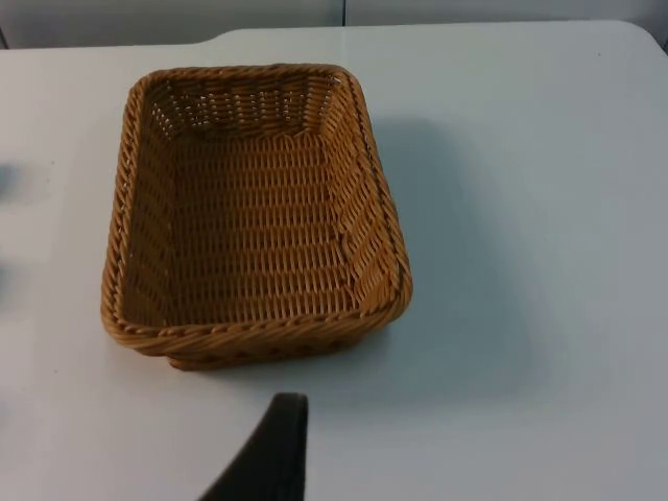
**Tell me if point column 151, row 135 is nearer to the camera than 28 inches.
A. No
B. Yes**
B

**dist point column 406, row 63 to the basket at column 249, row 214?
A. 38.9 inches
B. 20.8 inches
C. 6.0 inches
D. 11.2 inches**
D

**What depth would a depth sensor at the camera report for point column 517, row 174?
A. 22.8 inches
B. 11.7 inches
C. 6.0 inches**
A

